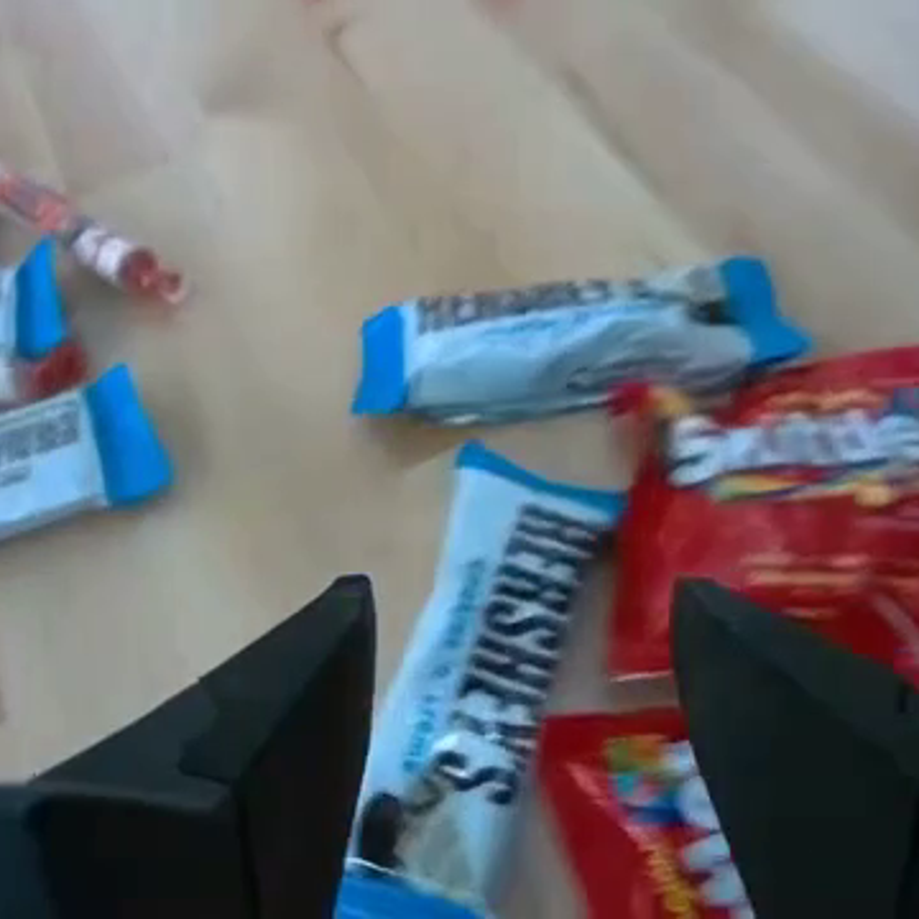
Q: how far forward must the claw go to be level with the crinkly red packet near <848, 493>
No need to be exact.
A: 0.04 meters
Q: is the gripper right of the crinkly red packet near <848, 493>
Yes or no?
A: no
